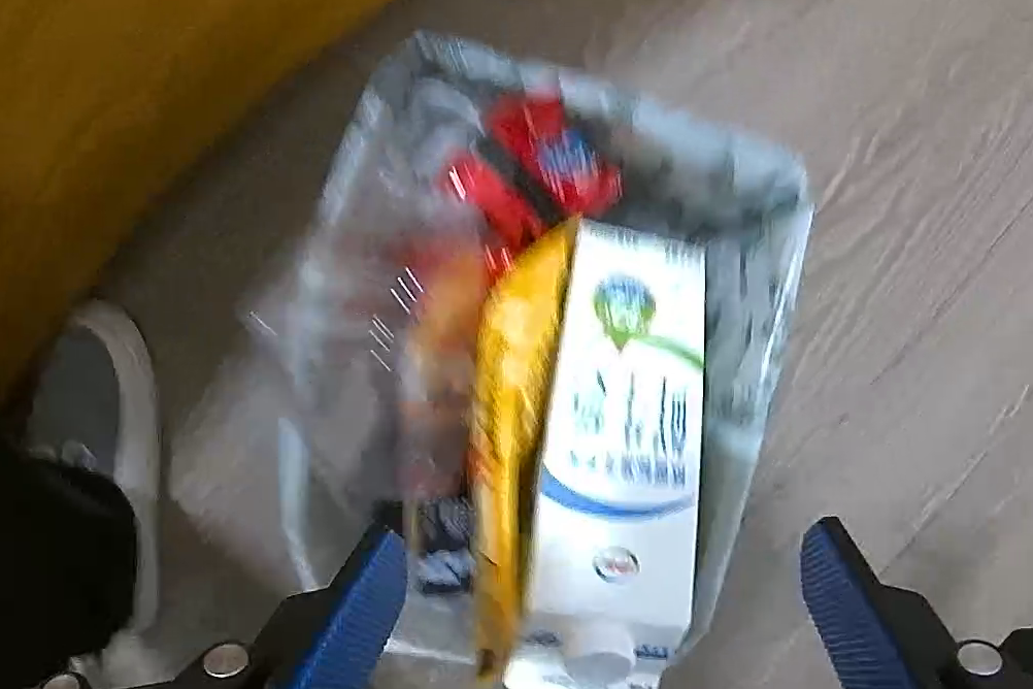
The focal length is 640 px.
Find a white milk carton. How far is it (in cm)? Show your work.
Position in the image: (617, 478)
Endpoints: (540, 455), (698, 479)
Apparent span = sqrt((698 - 540)^2 + (479 - 455)^2) = 160 px
True span ≈ 6.9 cm
Depth = focal length * true span / apparent span = 640 * 6.9 / 160 = 27.6 cm
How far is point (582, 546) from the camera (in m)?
0.25
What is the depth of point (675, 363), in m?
0.29
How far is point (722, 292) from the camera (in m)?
0.33
